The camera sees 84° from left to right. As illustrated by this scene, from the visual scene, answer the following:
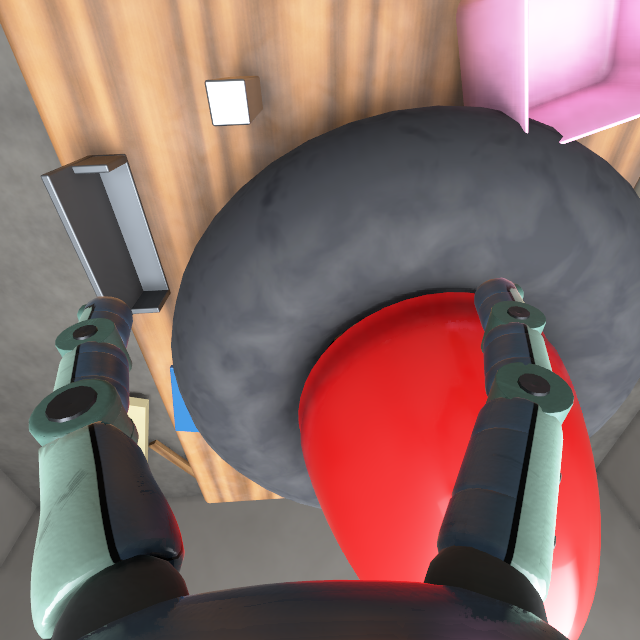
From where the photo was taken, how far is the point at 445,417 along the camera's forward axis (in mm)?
239

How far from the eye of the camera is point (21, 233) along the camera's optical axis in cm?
121.8

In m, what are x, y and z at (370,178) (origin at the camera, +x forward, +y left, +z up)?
(0.267, -0.038, 0.107)

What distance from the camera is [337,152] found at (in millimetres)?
280

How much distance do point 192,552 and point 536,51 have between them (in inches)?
95.60

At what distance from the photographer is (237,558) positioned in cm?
193.7

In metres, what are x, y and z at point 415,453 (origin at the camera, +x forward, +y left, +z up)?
(0.238, -0.064, -0.090)

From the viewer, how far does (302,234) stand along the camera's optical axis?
27.8 centimetres

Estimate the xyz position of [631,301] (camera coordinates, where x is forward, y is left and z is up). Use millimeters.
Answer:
(322, -283, 17)

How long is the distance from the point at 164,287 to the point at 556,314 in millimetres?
460

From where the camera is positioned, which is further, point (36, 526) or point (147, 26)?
point (36, 526)

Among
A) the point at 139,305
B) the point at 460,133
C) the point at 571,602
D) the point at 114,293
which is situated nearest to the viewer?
the point at 571,602

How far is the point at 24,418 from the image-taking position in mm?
1748

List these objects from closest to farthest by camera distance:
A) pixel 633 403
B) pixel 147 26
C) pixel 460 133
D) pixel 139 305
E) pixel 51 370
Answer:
pixel 460 133 < pixel 147 26 < pixel 139 305 < pixel 51 370 < pixel 633 403

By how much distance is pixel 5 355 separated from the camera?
1.518m

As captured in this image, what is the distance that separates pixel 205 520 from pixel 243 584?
0.430 meters

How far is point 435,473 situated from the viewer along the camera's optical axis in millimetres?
229

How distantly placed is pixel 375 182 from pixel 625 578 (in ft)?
8.467

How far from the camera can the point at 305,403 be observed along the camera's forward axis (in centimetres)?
35.5

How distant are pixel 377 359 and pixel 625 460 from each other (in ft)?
8.529

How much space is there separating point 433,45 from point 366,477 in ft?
1.319

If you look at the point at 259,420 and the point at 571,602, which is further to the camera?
the point at 259,420
